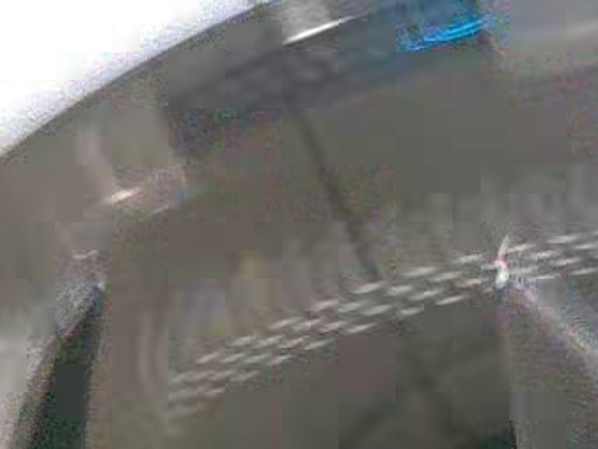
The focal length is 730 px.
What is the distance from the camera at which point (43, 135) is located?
33.5 cm

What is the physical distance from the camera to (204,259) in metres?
0.35

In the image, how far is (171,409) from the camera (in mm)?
363

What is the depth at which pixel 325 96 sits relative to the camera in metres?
0.33

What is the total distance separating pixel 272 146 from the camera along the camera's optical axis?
0.34 m

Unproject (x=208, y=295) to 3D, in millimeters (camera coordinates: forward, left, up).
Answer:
(354, 45, -35)

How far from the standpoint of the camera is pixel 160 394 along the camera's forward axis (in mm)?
361

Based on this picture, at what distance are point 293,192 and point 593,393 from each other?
0.27m

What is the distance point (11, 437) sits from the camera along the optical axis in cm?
7.1

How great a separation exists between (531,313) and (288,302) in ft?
0.86

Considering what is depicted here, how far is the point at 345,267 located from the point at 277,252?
33 mm

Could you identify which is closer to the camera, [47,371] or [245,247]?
[47,371]

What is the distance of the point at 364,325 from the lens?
0.36m

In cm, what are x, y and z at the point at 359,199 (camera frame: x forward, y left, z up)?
(34.5, -2.7, 1.1)

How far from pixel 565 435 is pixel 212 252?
272 millimetres

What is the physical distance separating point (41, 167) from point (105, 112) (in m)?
0.04

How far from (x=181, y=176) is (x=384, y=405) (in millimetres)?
153

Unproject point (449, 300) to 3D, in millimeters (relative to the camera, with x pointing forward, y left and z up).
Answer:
(357, -72, -37)

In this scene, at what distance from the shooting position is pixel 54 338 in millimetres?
80

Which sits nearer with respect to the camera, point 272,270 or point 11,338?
point 11,338
